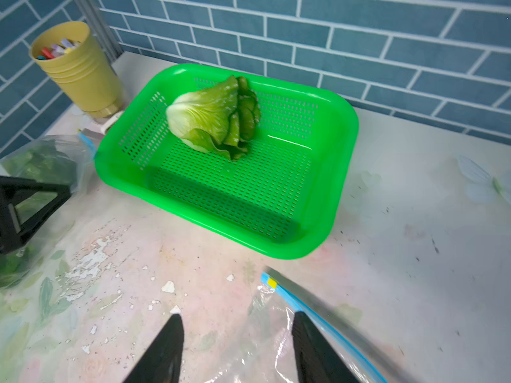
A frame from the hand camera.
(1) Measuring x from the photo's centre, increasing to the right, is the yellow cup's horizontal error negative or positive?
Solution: Negative.
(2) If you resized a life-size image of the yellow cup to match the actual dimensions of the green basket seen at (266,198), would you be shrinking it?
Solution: No.
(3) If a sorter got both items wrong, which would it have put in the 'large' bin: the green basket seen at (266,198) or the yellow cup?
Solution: The yellow cup.
